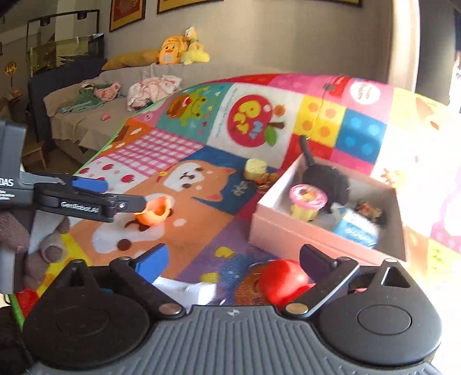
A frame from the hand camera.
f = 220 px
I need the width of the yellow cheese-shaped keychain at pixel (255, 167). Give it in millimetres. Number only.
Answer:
41
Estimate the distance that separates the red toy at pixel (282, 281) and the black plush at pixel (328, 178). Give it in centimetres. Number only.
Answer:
20.2
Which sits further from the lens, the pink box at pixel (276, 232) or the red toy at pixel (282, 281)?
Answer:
pink box
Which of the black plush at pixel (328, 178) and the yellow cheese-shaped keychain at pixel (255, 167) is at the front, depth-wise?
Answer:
black plush
